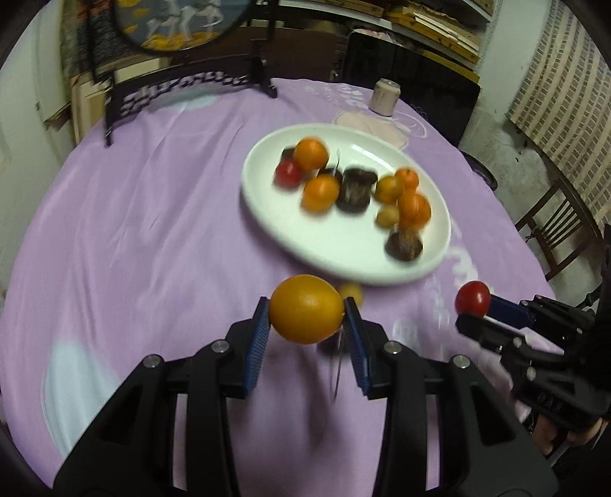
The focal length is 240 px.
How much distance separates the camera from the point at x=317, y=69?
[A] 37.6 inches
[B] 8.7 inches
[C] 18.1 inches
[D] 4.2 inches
[A] 37.6 inches
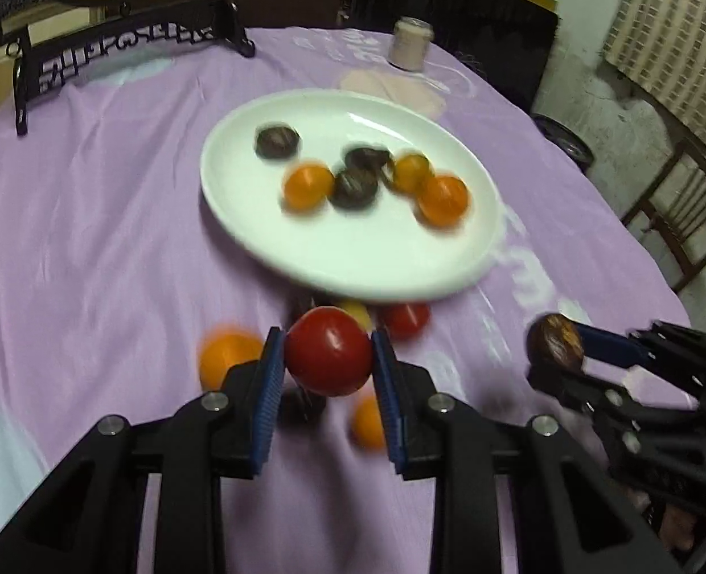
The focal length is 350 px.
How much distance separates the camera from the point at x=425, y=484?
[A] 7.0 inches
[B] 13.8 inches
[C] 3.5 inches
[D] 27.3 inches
[A] 7.0 inches
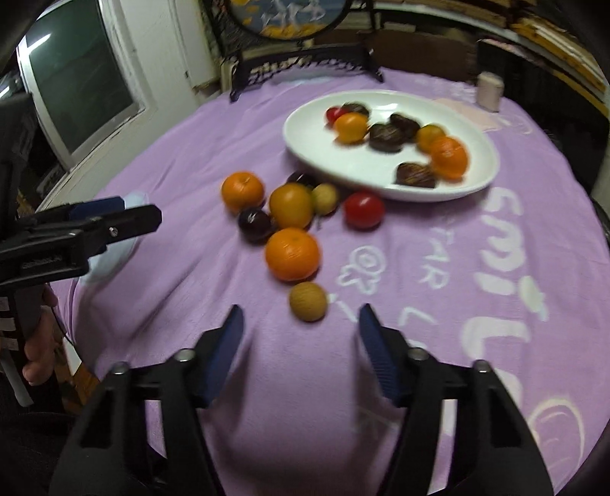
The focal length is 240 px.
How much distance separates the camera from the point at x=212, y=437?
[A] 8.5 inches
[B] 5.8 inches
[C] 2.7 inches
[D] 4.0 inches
[D] 4.0 inches
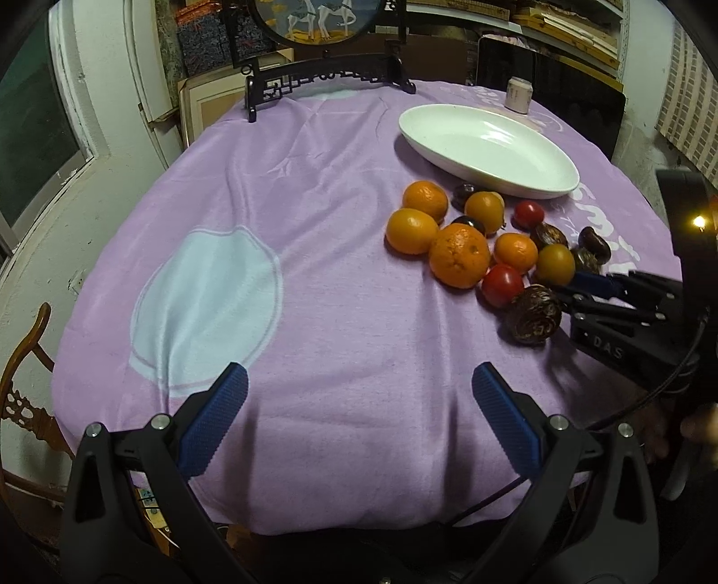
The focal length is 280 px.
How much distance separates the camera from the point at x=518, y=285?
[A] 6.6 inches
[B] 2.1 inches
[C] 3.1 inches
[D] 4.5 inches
[A] 6.6 inches
